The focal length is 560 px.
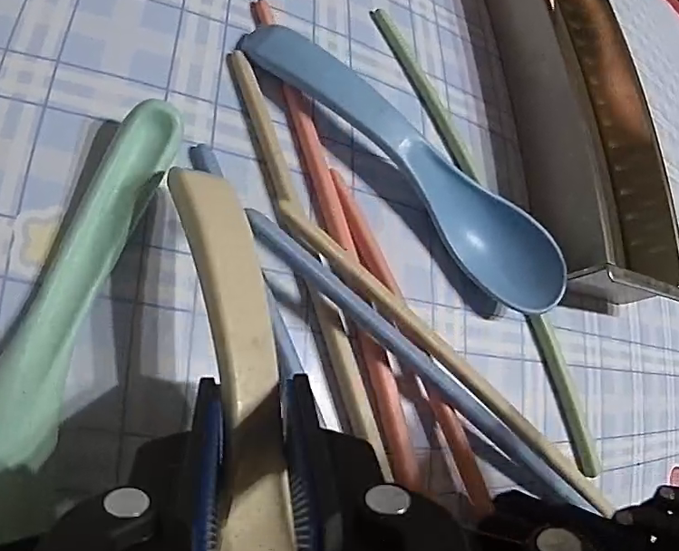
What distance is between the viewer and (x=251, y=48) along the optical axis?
0.172m

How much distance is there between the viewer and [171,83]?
0.159 metres

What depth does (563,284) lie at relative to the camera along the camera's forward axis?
8.21 inches

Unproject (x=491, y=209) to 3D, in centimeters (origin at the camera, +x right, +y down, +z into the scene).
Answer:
(5.8, -2.4, 20.6)

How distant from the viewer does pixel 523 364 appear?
0.219m

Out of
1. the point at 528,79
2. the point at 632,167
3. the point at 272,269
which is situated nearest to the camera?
the point at 272,269

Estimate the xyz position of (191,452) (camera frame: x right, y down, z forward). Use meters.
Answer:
(-0.025, 0.031, 0.091)

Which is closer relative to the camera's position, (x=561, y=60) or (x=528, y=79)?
(x=561, y=60)

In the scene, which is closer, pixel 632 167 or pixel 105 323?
pixel 105 323

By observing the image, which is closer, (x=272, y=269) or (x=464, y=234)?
(x=272, y=269)

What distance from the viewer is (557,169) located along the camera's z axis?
0.233 metres

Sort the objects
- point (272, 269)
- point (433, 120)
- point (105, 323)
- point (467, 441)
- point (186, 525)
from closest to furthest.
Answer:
point (186, 525) → point (105, 323) → point (272, 269) → point (467, 441) → point (433, 120)

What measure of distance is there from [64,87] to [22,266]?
0.055 m

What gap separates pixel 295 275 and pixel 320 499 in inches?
3.62

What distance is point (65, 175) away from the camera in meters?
0.134

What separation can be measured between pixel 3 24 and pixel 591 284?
244 mm

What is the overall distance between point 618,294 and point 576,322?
1.13 inches

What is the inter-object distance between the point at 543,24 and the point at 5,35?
9.10 inches

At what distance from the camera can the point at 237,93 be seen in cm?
17.2

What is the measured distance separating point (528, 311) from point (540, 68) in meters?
0.120

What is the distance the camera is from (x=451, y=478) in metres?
0.185

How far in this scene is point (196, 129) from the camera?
0.160 m

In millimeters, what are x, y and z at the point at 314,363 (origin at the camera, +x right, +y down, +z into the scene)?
(-7, 26, 165)
